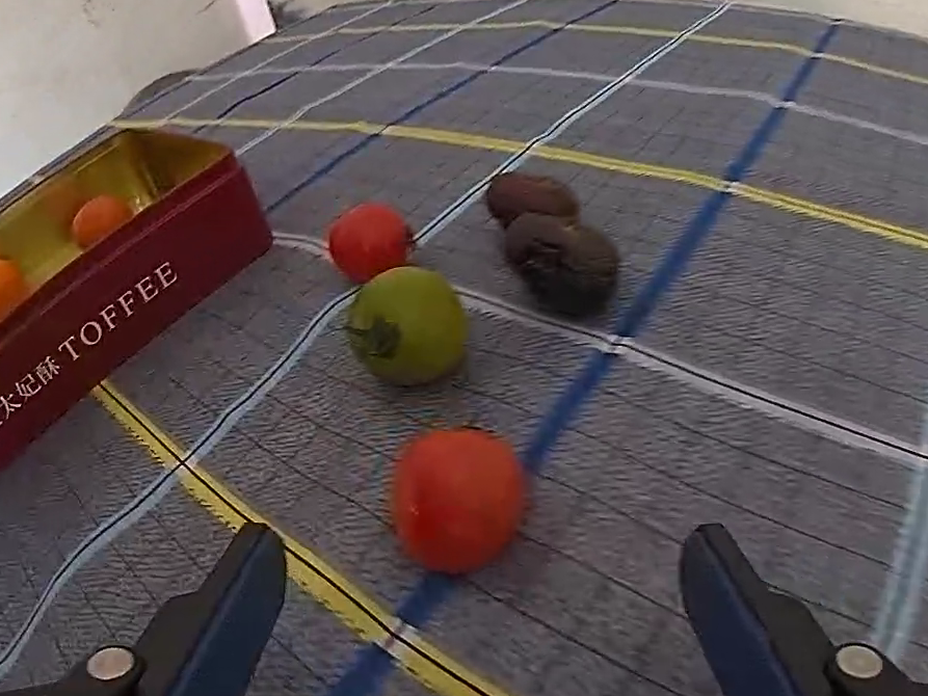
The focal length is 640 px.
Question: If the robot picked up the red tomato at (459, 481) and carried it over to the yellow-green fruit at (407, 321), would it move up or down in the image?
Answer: up

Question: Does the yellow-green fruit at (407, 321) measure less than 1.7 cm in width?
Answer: no

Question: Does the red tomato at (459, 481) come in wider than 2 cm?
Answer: yes

